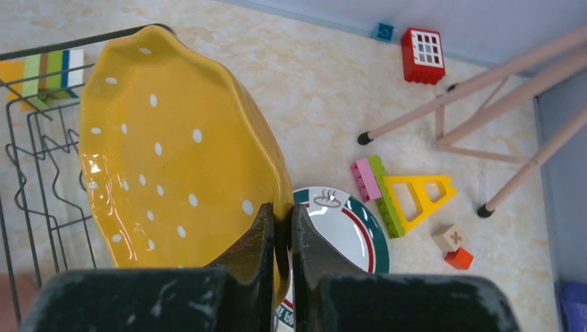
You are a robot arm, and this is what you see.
Q: Camera distance of the surface at column 196, row 138?
A: From the viewpoint of this photo, the surface at column 196, row 138 is 173 millimeters away.
Q: Along the viewing direction, how far away is the surface at column 106, row 57?
A: By my estimate, the surface at column 106, row 57 is 188 millimeters from the camera.
Q: Is the surface at column 122, row 178 more in the foreground than the surface at column 379, row 133?
A: Yep.
